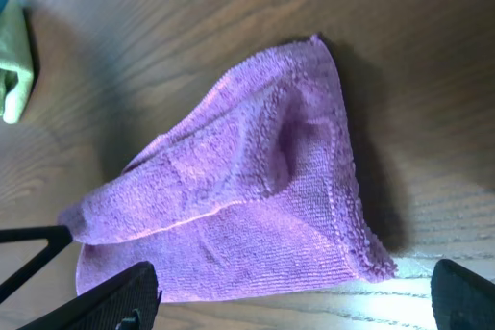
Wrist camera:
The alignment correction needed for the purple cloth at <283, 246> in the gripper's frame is 0.4 centimetres left and 3.9 centimetres down.
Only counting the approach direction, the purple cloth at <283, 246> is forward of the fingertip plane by 6.9 centimetres.
